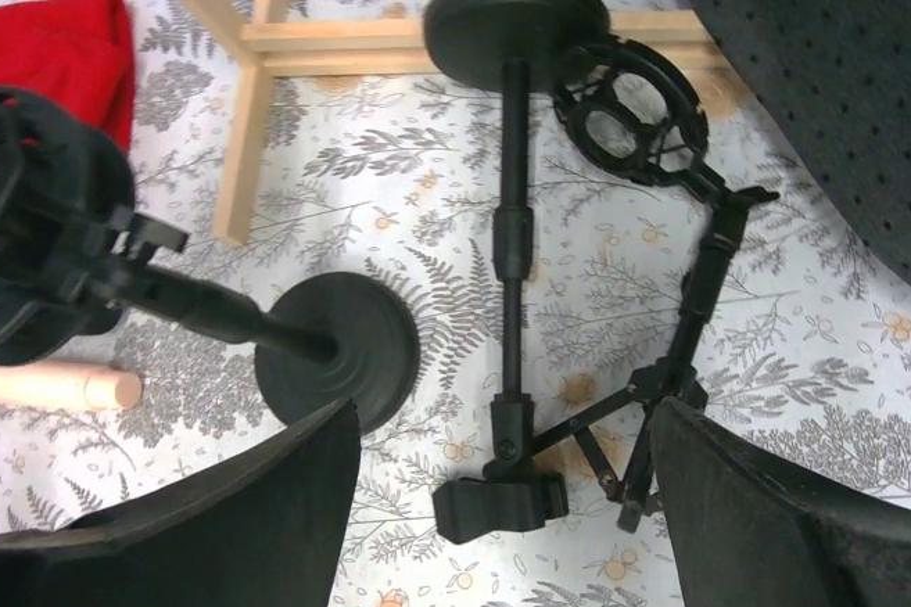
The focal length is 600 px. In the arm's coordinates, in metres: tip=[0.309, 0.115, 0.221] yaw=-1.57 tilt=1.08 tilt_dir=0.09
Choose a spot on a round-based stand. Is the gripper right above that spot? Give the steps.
Round-based stand: at (483, 33)
Going straight down, the gripper lands at: (568, 438)
Offset right in the image ≈ -0.036 m
Offset up in the image ≈ 0.223 m
Image right, in the arm's axes = (cos(yaw), sin(yaw)) = (cos(-1.57), sin(-1.57)) = (0.001, -1.000)
Image up, in the arm's axes = (-sin(yaw), cos(yaw)) = (1.000, 0.001)
Move = offset right · image right + offset up · image up = -0.036 · (0.001, -1.000) + 0.223 · (1.000, 0.001) = (0.223, 0.036) m
New position = tip + move = (0.309, 0.115) + (0.223, 0.036) = (0.532, 0.151) m
Distance to move = √(0.223² + 0.036²) = 0.226 m
Lined up (within 0.02 m)? 0.226 ≥ 0.02, so no
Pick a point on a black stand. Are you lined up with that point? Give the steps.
Black stand: at (42, 270)
Going straight down, the gripper lands at: (568, 438)
Offset right in the image ≈ -0.175 m
Offset up in the image ≈ 0.057 m
Image right, in the arm's axes = (cos(yaw), sin(yaw)) = (cos(-1.57), sin(-1.57)) = (0.001, -1.000)
Image up, in the arm's axes = (-sin(yaw), cos(yaw)) = (1.000, 0.001)
Move = offset right · image right + offset up · image up = -0.175 · (0.001, -1.000) + 0.057 · (1.000, 0.001) = (0.057, 0.175) m
New position = tip + move = (0.309, 0.115) + (0.057, 0.175) = (0.366, 0.290) m
Distance to move = √(0.057² + 0.175²) = 0.184 m
Lined up (within 0.02 m)? 0.184 ≥ 0.02, so no
